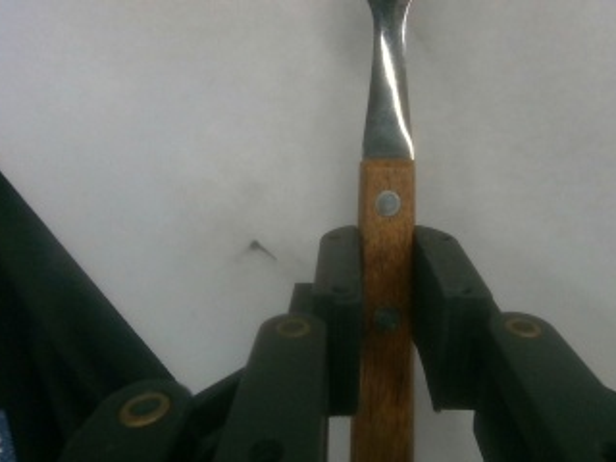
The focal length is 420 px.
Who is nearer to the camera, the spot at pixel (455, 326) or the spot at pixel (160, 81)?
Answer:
The spot at pixel (455, 326).
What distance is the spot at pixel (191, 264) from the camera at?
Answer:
13.6 cm.
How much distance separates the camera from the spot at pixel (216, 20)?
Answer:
14.1 cm.
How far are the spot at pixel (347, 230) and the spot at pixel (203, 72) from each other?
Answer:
8.1 cm.
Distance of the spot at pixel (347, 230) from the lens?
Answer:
9.5 cm.
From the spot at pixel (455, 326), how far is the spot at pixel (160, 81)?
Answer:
12.2 cm.
